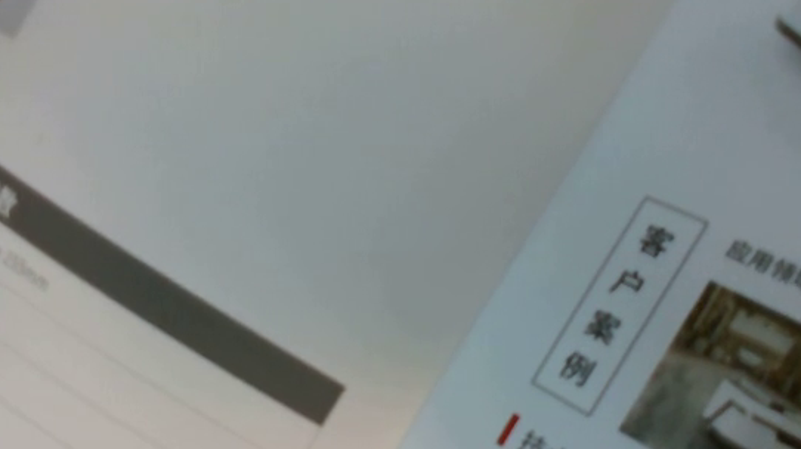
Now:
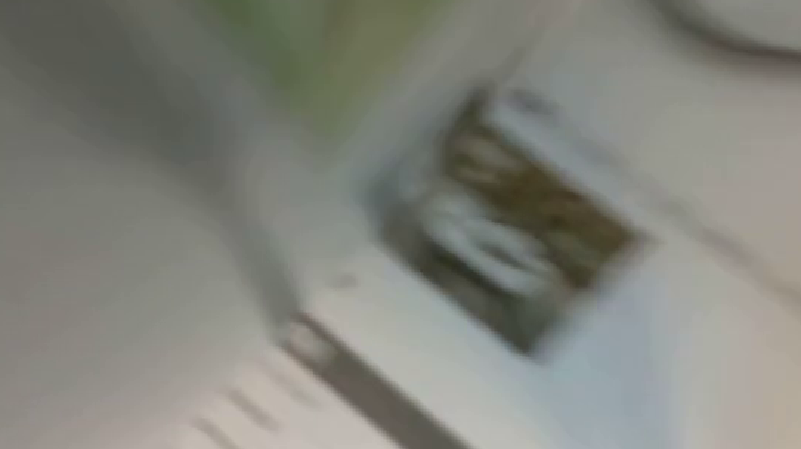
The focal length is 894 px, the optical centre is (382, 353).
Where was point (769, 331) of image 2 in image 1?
out of view
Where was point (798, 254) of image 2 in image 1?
out of view
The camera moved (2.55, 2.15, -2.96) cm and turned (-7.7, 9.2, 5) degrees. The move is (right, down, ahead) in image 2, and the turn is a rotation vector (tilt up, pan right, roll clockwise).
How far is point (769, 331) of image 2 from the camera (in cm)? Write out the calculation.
Same point in image 1: out of view, so can't triangulate
Depth ≈ 15.6 cm
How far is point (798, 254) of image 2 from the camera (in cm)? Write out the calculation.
Same point in image 1: out of view, so can't triangulate
Depth ≈ 15.5 cm
